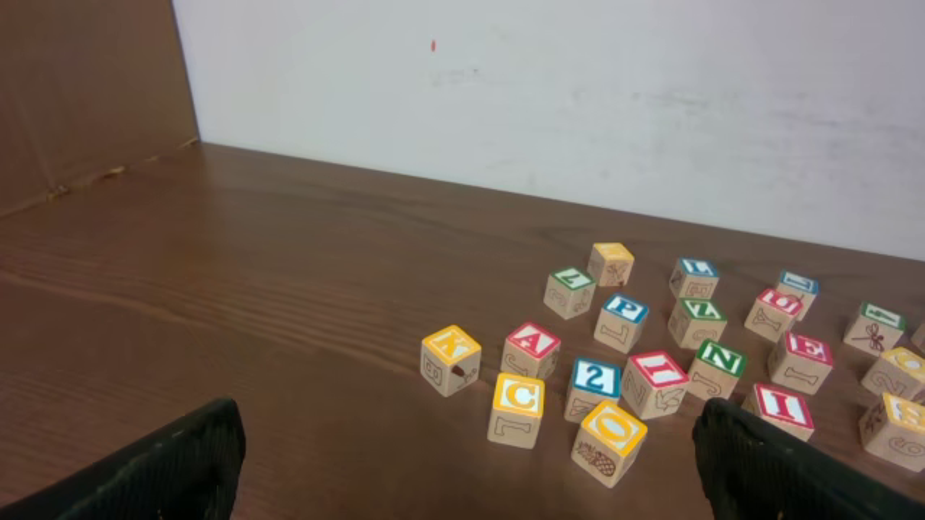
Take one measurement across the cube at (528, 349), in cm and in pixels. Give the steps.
True size ≈ 3.7 cm
Edge pixels: (505, 345), (557, 354)
Apparent size = √((557 − 505)² + (354 − 345)²) = 53 px
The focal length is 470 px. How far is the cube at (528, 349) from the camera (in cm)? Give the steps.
Depth = focal length × true size / apparent size = 470 × 3.7 / 53 = 32.8 cm
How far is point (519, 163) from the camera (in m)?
0.60
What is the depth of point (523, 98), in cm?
56.4
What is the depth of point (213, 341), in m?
0.34
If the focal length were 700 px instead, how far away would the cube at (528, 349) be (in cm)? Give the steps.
Depth = focal length × true size / apparent size = 700 × 3.7 / 53 = 48.9 cm
